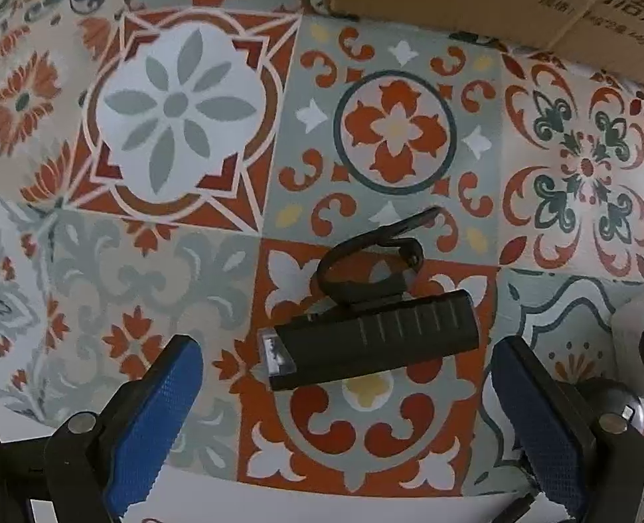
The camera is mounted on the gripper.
Q1. What's the depth to point x=178, y=159? No need to be exact.
A1. 15 centimetres.

Q2. Along the viewing direction, how far away is point x=597, y=216? No need to be exact.
A2. 15 centimetres.

Q3. how far away is point x=369, y=418 from point x=66, y=106
No need to be exact.
A3. 19 centimetres.

Q4. Range to point x=369, y=418? No need to be exact.
A4. 15 centimetres.

Q5. How far from the camera would you say point x=532, y=238 is? No need to be exact.
A5. 15 centimetres.

Q6. distance from camera to point x=66, y=106? No need to be exact.
A6. 15 centimetres.

